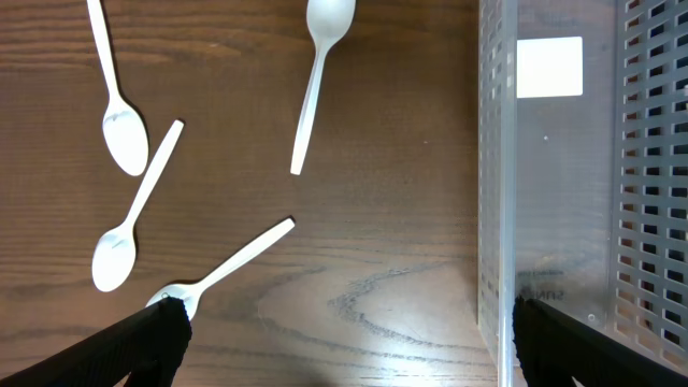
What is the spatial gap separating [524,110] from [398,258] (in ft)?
0.51

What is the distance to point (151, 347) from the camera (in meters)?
0.08

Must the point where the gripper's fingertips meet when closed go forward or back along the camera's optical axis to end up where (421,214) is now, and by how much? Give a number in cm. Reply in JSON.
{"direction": "forward", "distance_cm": 19.3}

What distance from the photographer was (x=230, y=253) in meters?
0.30

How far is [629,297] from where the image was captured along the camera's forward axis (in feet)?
0.85

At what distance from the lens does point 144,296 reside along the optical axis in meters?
0.31

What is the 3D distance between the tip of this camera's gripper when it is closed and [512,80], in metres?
0.17

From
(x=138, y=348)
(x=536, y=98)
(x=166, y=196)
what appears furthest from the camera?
(x=166, y=196)

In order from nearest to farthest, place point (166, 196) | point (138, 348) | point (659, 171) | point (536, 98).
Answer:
1. point (138, 348)
2. point (659, 171)
3. point (536, 98)
4. point (166, 196)

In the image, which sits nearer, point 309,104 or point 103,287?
point 309,104

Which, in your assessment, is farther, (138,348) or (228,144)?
(228,144)

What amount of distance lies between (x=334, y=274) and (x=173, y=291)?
0.470ft

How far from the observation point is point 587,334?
70 millimetres

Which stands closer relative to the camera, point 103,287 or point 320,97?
point 320,97

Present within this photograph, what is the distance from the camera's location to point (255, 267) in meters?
0.30

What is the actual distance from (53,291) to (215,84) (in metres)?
0.24

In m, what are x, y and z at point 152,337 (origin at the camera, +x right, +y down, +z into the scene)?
(-0.045, 0.033, 0.081)

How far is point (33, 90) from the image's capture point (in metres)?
0.31

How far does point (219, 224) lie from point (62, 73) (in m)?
0.19

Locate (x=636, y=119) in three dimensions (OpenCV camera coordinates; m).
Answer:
(0.209, -0.054, 0.249)

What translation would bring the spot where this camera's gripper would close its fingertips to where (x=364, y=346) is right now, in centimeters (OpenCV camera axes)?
(1.7, 9.6, 20.2)

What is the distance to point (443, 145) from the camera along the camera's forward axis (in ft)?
0.93

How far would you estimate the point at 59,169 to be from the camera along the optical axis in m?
0.31

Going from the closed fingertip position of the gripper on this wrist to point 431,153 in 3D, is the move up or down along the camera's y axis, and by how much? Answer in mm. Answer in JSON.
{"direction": "up", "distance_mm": 67}

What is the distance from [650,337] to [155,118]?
1.359ft

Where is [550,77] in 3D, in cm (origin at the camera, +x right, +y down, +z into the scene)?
(16.1, -9.2, 27.3)

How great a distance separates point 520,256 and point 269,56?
0.26 m
